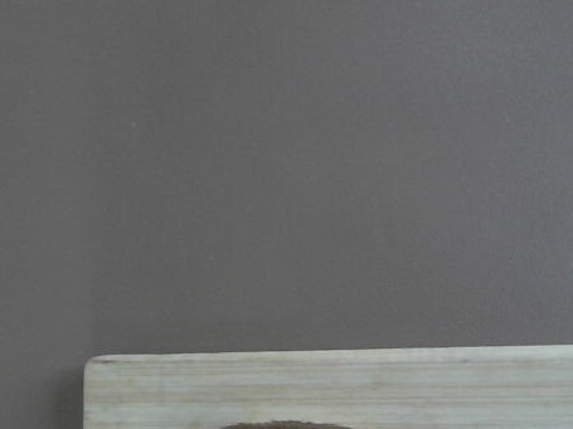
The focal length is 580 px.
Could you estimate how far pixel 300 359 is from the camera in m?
0.215

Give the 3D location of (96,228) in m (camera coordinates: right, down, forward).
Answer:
(-0.083, 0.006, 0.257)

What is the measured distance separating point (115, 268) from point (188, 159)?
5.7 cm

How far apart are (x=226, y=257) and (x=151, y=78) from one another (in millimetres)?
88

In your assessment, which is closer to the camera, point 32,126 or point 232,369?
point 232,369

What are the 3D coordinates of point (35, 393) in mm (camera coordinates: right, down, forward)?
(-107, 77, 250)

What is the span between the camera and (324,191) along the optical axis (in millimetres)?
240

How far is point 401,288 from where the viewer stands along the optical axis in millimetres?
226

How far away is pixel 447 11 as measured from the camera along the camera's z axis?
24.3 centimetres

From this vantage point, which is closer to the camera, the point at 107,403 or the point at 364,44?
the point at 107,403

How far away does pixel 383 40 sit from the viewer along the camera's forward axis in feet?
0.807

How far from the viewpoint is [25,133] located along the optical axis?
0.272m

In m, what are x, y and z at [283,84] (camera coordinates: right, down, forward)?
(-0.001, -0.055, 0.251)

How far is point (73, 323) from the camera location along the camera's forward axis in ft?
0.825

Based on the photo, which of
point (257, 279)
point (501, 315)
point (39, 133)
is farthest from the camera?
point (39, 133)

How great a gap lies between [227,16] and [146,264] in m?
0.114

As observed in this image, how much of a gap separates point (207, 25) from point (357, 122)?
81 millimetres

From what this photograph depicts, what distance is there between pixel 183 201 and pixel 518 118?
141mm

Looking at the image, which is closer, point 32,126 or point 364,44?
point 364,44

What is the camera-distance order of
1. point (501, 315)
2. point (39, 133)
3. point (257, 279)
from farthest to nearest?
point (39, 133) > point (257, 279) > point (501, 315)

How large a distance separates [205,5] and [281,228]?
0.350ft

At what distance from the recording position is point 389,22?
24.7cm

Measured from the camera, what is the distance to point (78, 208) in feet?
0.854
